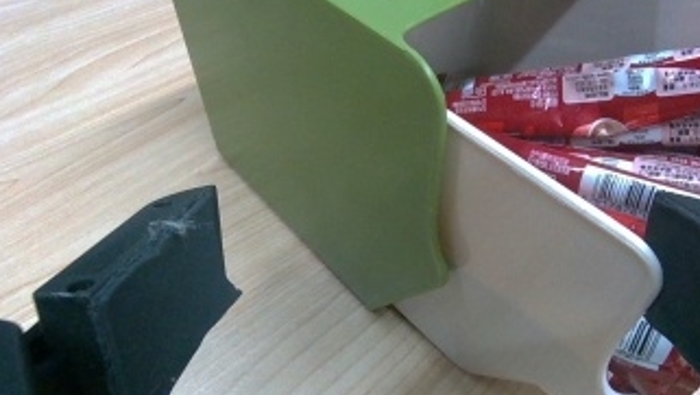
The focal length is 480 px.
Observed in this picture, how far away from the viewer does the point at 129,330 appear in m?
0.065

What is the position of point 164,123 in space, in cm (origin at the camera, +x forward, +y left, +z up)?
(27.2, 10.3, 4.1)

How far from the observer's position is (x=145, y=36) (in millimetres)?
325

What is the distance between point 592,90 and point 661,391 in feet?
0.297

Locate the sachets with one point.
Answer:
(664,140)

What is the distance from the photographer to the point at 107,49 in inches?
12.38

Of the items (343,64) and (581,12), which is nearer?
(343,64)

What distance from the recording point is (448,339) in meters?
0.171

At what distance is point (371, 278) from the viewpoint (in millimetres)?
176

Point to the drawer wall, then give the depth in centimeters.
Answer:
(533,271), 10.0 centimeters

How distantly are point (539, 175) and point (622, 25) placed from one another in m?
0.139

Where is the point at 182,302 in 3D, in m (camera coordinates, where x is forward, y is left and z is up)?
(0.078, 0.027, -0.017)

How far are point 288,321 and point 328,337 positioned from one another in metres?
0.018

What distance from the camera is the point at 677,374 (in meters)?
0.103

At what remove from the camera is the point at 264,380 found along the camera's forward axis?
7.19 inches

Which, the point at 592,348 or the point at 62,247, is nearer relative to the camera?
the point at 592,348

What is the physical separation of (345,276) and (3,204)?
0.168m

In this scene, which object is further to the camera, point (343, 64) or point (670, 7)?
point (670, 7)

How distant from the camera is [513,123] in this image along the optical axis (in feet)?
0.518
